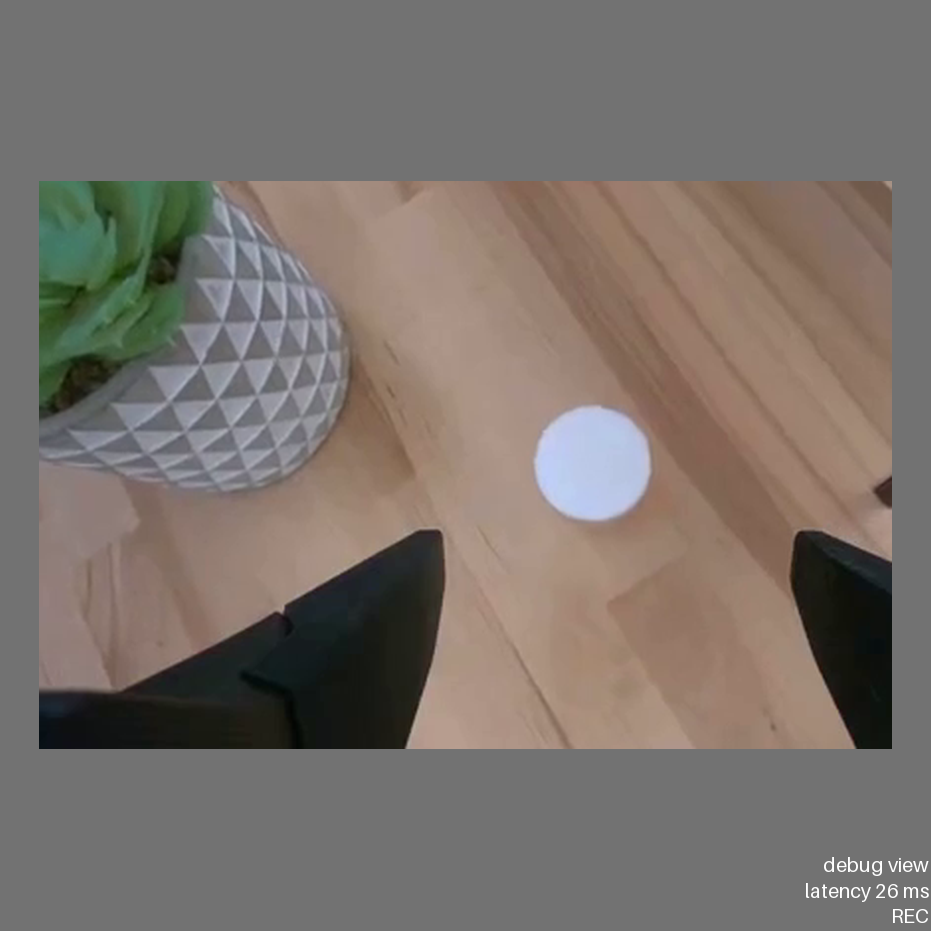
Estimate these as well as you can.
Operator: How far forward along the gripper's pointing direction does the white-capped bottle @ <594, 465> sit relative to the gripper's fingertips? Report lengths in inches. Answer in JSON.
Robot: {"estimate_in": 5.3}
